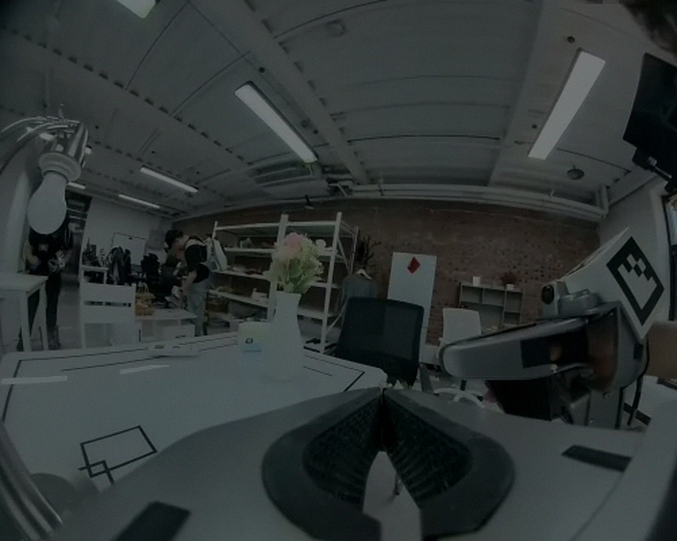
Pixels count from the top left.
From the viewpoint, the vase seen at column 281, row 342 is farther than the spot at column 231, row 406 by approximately 0.12 metres.
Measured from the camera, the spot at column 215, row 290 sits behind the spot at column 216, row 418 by 3.66 metres.
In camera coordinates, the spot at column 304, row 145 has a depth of 2.18 metres.
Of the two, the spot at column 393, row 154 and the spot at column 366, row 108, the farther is the spot at column 393, row 154.
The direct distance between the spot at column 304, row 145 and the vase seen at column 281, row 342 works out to 2.36 metres.
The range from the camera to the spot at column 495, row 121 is 1.47 metres.
